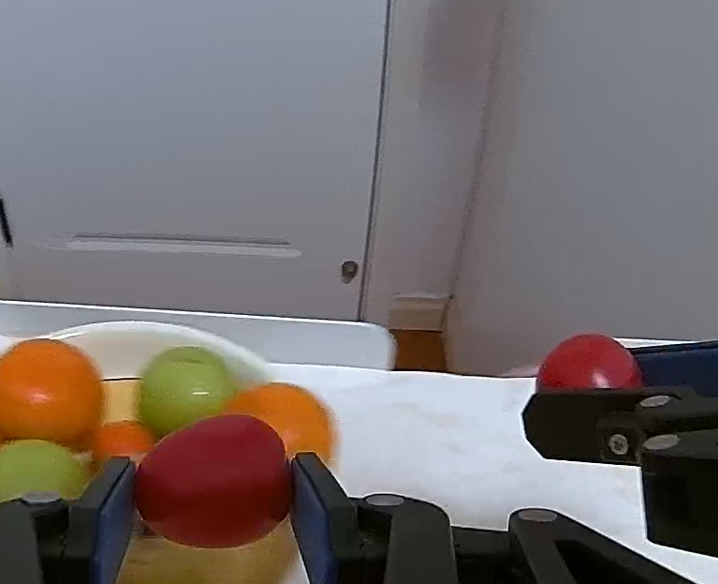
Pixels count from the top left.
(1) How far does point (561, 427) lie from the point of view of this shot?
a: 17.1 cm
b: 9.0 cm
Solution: a: 17.1 cm
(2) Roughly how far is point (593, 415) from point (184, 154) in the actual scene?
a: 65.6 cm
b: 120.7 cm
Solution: b: 120.7 cm
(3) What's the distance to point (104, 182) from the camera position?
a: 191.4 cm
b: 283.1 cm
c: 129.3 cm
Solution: c: 129.3 cm
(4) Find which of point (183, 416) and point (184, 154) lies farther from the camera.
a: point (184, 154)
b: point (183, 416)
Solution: a: point (184, 154)
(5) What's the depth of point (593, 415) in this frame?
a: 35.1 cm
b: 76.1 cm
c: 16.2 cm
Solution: c: 16.2 cm
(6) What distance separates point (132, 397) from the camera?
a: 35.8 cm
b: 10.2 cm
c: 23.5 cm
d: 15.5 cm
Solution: a: 35.8 cm
